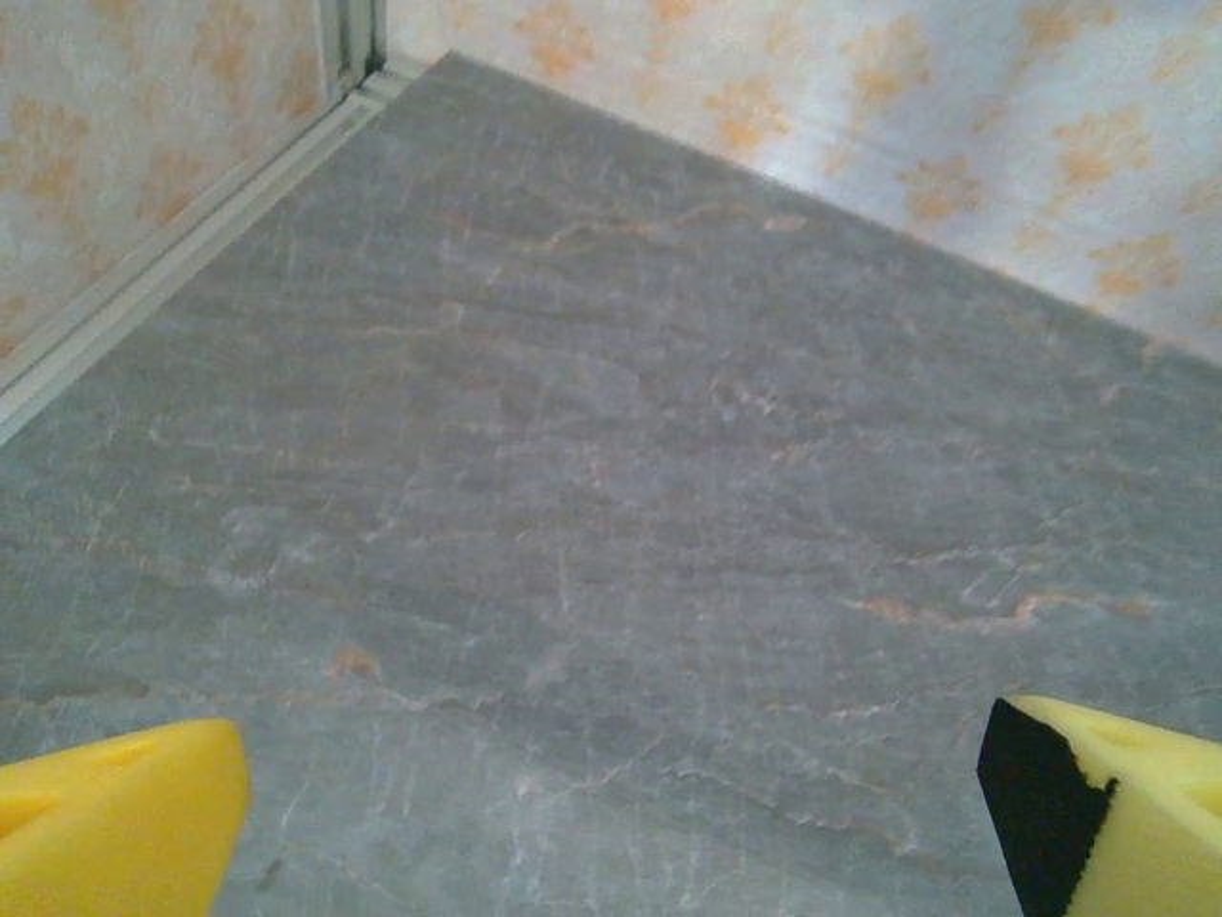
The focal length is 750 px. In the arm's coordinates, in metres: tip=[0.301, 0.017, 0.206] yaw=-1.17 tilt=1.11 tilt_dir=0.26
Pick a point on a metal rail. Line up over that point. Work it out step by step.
Metal rail: at (172, 249)
Spot straight below the gripper: (466, 911)
Gap right in the image ≈ -0.186 m
Gap up in the image ≈ 0.298 m
Image right, in the arm's axes = (cos(yaw), sin(yaw)) = (cos(-1.17), sin(-1.17)) = (0.390, -0.921)
Image up, in the arm's axes = (-sin(yaw), cos(yaw)) = (0.921, 0.390)
Move = gap right * image right + gap up * image up = -0.186 * (0.390, -0.921) + 0.298 * (0.921, 0.390) = (0.202, 0.288) m
New position = tip + move = (0.301, 0.017) + (0.202, 0.288) = (0.503, 0.305) m
Length of the move = sqrt(0.202^2 + 0.288^2) = 0.352 m
Already lined up (within 0.02 m)? 0.352 >= 0.02, so no
